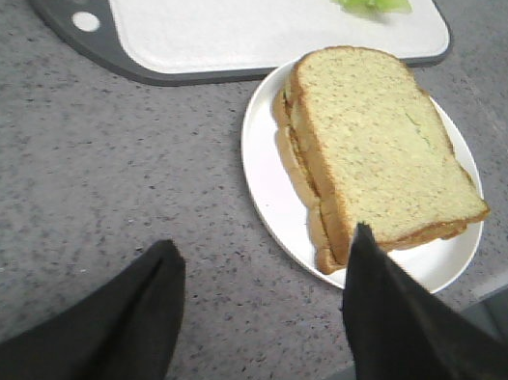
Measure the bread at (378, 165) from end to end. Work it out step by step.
Physical span ~ 14.1 cm
Endpoints: (339, 46), (406, 247)
Apparent span = sqrt((406 - 339)**2 + (247 - 46)**2) = 212 px
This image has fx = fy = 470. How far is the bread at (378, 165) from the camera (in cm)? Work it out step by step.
Distance = focal length * physical span / apparent span = 470 * 14.1 / 212 = 31.3 cm
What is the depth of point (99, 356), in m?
0.073
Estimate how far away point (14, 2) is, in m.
0.296
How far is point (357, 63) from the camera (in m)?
0.324
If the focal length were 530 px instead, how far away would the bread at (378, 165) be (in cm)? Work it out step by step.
Distance = focal length * physical span / apparent span = 530 * 14.1 / 212 = 35.2 cm
